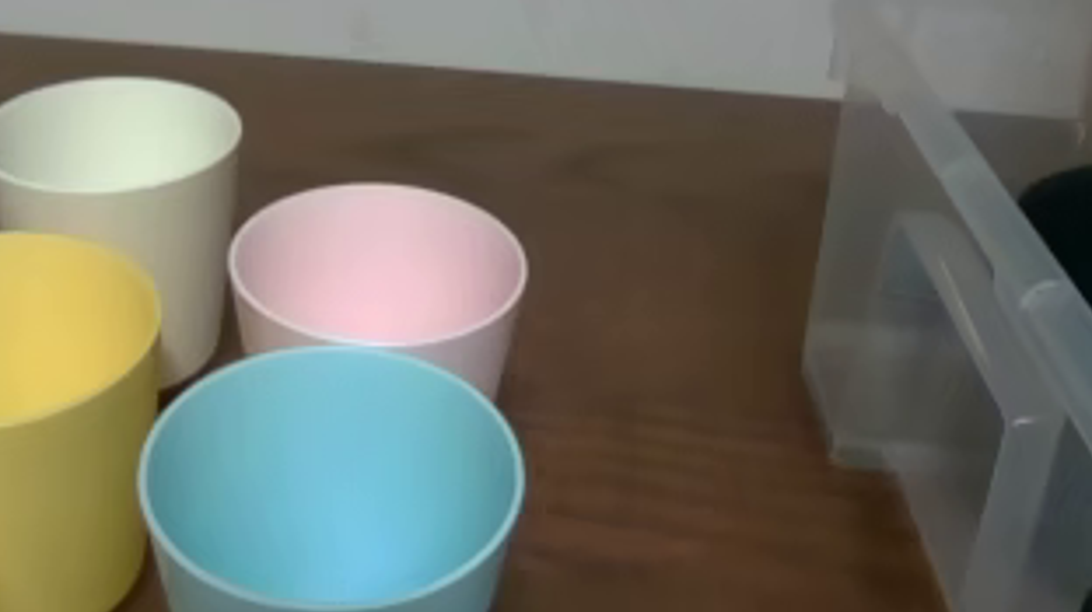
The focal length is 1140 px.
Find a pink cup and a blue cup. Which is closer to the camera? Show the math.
Pink cup: at (369, 264), depth ≈ 33.5 cm
Blue cup: at (330, 459), depth ≈ 27.2 cm
Comparison: 27.2 < 33.5
Closer to the camera: blue cup
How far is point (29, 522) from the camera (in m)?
0.26
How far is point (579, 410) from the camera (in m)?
0.38
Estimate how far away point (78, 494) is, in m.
0.26
